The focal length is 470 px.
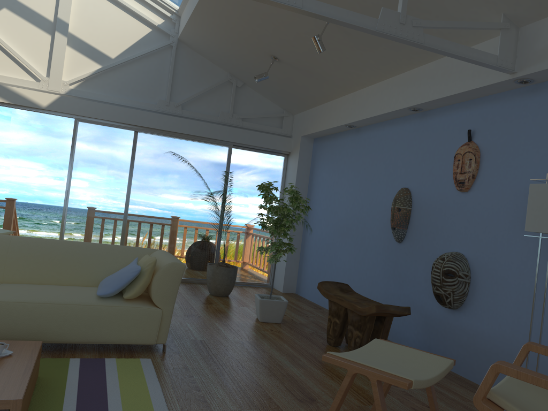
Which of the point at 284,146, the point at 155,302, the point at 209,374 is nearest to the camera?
the point at 209,374

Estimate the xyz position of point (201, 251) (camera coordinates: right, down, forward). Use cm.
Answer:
(-100, 64, 656)

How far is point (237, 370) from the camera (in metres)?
3.18

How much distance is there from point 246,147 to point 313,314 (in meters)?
2.65

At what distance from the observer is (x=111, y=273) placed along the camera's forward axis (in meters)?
3.78

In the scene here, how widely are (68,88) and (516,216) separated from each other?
5188 millimetres

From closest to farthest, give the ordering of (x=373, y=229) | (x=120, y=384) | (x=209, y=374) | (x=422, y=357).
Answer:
1. (x=422, y=357)
2. (x=120, y=384)
3. (x=209, y=374)
4. (x=373, y=229)

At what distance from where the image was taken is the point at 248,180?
6832mm

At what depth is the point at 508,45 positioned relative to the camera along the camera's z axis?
3.25m

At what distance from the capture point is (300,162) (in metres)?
6.65

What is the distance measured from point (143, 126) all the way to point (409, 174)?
3.48 metres

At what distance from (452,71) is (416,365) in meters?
2.52

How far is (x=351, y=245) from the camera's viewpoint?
5.41 metres

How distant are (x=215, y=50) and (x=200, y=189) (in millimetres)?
1846

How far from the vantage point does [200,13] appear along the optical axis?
5363 millimetres

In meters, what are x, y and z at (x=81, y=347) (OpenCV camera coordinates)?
(-1.32, 0.97, 3.26)

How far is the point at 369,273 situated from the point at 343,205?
1015 mm

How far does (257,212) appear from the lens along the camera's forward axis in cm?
689

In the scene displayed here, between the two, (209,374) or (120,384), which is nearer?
(120,384)

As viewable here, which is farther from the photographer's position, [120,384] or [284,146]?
[284,146]

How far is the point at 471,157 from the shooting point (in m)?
3.78

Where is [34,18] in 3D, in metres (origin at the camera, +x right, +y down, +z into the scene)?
(-2.92, -2.27, 5.79)

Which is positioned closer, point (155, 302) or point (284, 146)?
point (155, 302)
